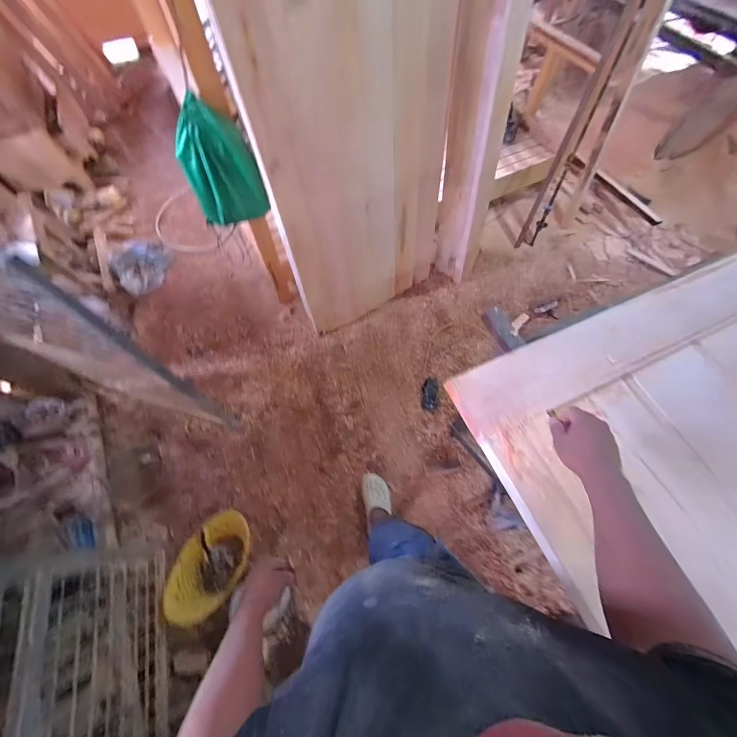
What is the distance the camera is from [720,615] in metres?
0.60

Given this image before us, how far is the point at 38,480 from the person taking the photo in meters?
1.29

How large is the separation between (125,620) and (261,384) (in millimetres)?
963

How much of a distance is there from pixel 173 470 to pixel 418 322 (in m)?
1.38

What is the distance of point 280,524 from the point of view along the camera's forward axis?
4.455 feet

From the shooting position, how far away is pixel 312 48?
0.89 metres

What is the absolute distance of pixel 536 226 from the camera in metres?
1.99

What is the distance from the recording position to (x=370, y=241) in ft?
4.80

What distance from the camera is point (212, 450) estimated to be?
57.91 inches

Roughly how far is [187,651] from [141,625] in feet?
0.80

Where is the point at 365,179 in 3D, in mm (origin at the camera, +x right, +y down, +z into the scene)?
(-10, -721, 1233)

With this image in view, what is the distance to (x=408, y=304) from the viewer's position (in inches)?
72.04

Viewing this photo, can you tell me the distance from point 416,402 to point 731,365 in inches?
42.01

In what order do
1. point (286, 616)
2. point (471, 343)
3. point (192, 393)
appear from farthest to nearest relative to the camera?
1. point (471, 343)
2. point (192, 393)
3. point (286, 616)

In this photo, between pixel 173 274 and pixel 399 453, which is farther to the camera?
pixel 173 274

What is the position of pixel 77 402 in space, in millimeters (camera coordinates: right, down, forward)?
(-1236, 143, 1370)

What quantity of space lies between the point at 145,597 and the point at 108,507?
16.03 inches

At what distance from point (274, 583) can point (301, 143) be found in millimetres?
1198

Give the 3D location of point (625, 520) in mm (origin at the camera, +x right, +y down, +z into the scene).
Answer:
(336, 198, 422)

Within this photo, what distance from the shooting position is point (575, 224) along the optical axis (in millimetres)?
2094

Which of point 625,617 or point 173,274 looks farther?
point 173,274

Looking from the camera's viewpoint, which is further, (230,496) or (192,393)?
(192,393)

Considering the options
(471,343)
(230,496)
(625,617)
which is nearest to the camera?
(625,617)
